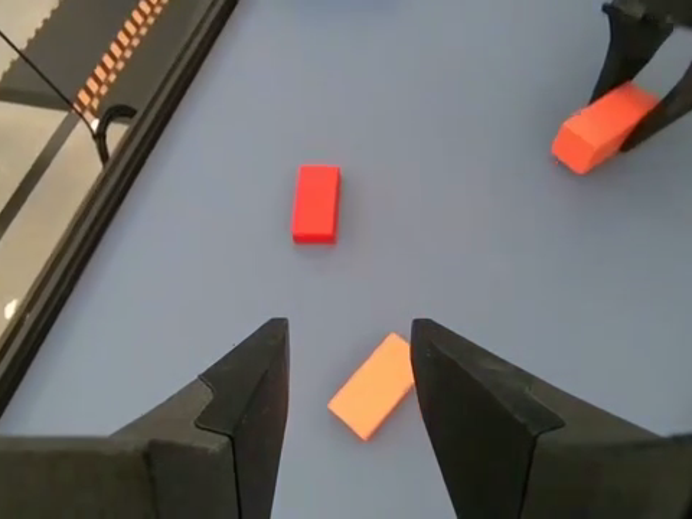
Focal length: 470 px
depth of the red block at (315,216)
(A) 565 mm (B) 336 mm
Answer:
B
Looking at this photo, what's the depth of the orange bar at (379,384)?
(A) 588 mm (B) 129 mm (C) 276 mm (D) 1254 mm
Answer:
C
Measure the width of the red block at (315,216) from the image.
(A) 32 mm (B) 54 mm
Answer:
A
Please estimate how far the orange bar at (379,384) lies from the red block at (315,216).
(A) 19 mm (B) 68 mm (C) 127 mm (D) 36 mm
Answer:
C
